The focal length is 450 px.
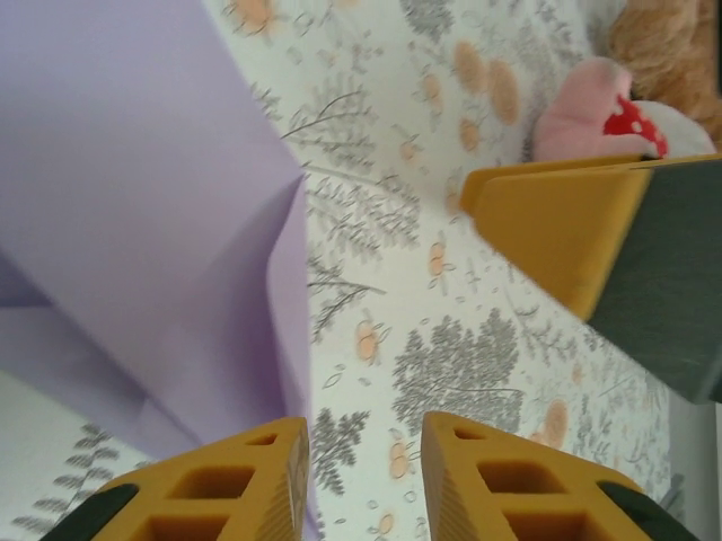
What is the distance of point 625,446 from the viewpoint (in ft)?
1.460

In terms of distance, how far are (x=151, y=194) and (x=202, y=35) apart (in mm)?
55

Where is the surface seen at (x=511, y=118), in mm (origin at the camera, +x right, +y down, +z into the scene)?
(101, -99, 287)

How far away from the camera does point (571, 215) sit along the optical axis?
0.101 metres

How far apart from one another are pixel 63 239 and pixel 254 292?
5.8cm

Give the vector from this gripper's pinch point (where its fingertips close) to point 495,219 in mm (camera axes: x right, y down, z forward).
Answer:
(36, -49, 26)

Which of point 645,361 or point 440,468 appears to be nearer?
point 440,468

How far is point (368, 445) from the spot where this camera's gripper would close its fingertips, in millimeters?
102

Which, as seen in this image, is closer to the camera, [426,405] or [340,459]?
[340,459]

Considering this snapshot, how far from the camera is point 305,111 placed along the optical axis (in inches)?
6.63

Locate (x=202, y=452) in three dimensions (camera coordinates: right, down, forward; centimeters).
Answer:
(-2.6, 3.1, 7.4)

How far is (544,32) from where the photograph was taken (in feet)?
1.073

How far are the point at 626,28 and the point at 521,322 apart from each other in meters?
0.278

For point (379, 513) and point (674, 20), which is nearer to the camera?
point (379, 513)

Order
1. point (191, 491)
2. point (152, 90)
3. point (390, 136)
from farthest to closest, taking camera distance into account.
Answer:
point (390, 136) → point (152, 90) → point (191, 491)

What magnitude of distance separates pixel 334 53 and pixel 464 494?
0.170m

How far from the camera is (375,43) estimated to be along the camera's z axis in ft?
0.646

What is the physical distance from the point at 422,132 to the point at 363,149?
4.5 cm

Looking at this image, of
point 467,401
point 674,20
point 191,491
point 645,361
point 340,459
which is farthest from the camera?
point 674,20

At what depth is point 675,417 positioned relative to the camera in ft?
1.991

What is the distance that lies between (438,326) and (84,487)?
0.525ft

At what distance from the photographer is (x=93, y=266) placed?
117mm

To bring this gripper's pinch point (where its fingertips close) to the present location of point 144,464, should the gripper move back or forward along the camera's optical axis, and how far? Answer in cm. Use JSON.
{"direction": "forward", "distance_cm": 3.1}

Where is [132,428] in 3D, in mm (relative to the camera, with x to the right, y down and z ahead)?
(-62, 44, 123)

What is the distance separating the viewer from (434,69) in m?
0.228

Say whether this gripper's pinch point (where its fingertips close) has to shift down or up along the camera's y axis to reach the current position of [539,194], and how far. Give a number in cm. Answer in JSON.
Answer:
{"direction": "up", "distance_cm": 5.4}

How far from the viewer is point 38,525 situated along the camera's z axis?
4.24 inches
